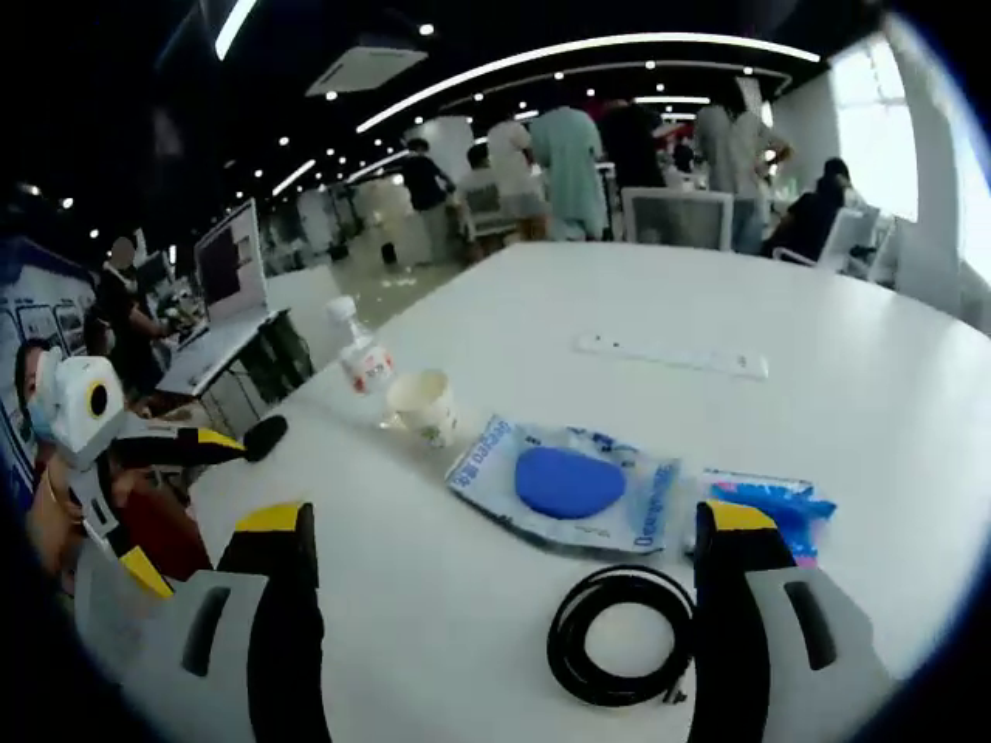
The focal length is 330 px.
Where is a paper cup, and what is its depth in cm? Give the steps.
Position in the image: (428, 386)
Opposite edges: (415, 373), (429, 445)
Apparent size = sqrt((429 - 415)**2 + (445 - 373)**2) = 73 px
Actual size ~ 8.0 cm
Distance from the camera = focal length * actual size / apparent size = 330 * 8.0 / 73 = 36.2 cm
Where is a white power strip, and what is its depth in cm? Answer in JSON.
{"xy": [728, 362], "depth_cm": 38.3}
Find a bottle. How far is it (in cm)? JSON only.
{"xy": [366, 362], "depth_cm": 35.6}
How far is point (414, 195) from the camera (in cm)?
315.2
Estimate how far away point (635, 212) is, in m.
1.08
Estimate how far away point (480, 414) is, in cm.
40.4
